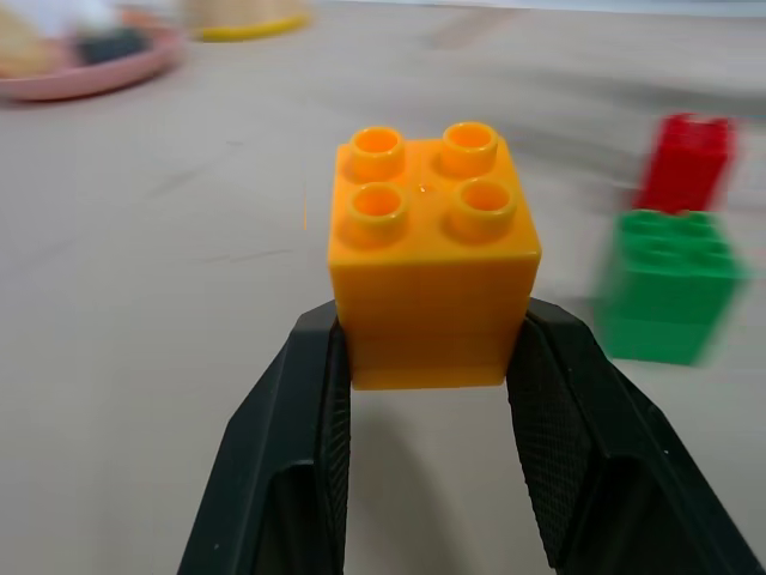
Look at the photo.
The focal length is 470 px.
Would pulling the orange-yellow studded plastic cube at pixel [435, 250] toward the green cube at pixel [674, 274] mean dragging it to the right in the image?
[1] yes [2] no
[1]
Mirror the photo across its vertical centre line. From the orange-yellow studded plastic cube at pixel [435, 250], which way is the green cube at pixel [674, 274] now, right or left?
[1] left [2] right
[1]
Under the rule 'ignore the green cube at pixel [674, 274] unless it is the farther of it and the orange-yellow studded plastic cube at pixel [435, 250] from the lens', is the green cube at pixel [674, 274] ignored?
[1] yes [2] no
[2]
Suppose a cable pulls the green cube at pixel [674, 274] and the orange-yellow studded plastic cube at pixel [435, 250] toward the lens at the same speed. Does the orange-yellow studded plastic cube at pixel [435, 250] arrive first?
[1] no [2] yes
[2]
